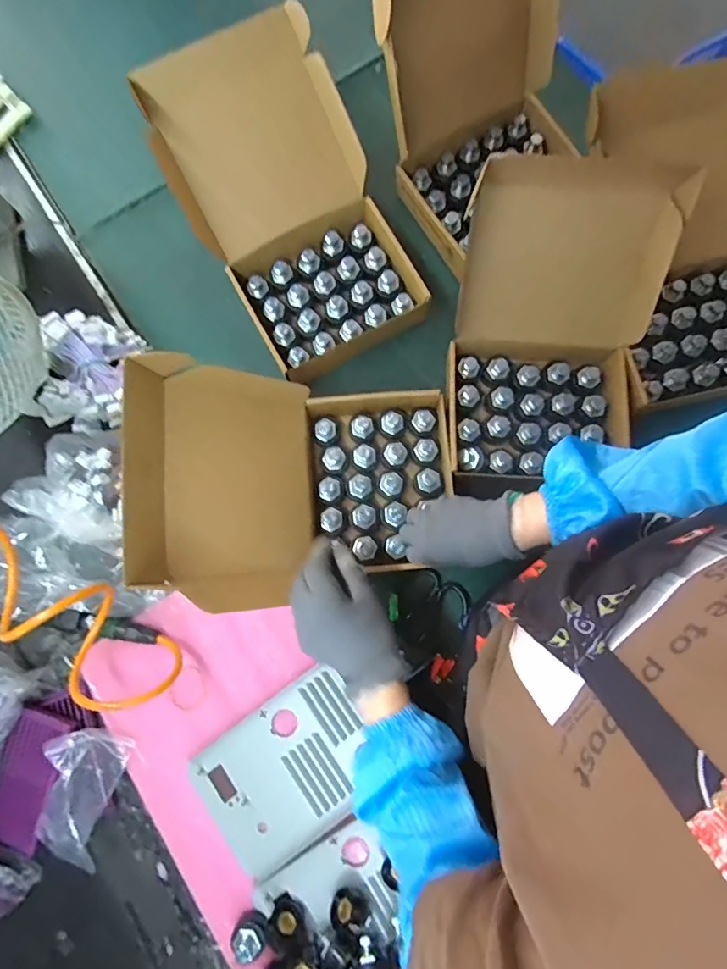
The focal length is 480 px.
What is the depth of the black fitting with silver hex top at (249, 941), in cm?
52.1
